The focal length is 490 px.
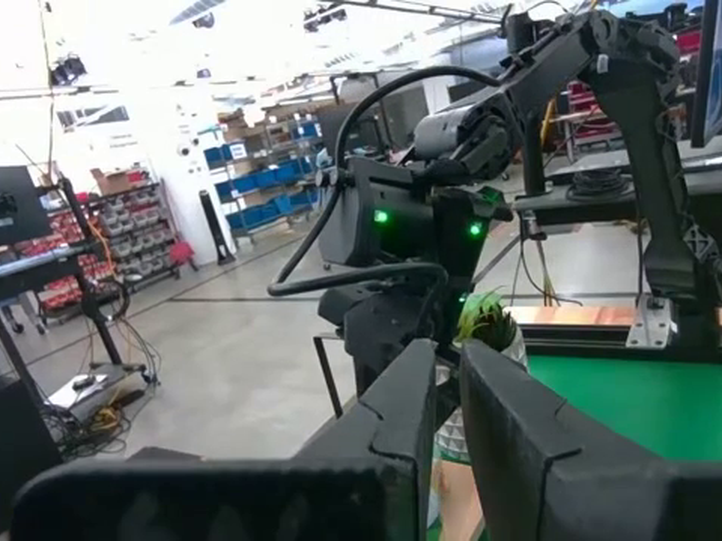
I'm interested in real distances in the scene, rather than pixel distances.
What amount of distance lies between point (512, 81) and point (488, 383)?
36.3 centimetres

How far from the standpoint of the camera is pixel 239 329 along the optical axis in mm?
3987

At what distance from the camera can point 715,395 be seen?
0.525 m

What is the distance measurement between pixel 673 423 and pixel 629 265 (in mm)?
3022

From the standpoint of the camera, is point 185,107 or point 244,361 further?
point 185,107

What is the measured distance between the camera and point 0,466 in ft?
7.246

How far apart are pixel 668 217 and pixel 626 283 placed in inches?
106.93

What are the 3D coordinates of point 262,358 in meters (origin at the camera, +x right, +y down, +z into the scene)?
(-0.655, 0.595, 3.349)

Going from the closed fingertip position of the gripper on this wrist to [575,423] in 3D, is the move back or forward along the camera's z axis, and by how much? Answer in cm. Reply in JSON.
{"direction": "back", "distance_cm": 4.3}

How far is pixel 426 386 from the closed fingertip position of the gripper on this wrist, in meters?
0.030

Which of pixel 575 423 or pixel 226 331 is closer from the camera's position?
pixel 575 423

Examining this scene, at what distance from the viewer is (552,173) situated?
114.3cm

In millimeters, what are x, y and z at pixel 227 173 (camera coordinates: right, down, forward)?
(-1616, -1189, 6149)

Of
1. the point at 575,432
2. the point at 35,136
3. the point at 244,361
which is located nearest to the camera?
the point at 575,432

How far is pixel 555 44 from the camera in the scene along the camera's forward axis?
39.7 centimetres

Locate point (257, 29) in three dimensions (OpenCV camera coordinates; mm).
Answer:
(-1175, -2787, 5747)

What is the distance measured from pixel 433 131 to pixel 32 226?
10.403ft

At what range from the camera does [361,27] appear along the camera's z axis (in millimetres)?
5688

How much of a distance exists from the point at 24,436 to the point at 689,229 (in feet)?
8.824

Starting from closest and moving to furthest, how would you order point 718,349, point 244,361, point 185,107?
point 718,349
point 244,361
point 185,107

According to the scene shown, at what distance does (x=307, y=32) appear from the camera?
18.954ft

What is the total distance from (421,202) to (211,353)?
11.626ft

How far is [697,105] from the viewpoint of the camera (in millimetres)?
748

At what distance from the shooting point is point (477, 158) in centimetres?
34.3

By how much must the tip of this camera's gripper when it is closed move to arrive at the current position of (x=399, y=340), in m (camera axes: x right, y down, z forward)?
(0.008, 0.029, 0.233)

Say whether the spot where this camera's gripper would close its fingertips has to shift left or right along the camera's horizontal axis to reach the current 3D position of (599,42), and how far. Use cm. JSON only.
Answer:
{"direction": "right", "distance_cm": 18.9}

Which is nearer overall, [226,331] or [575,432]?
[575,432]
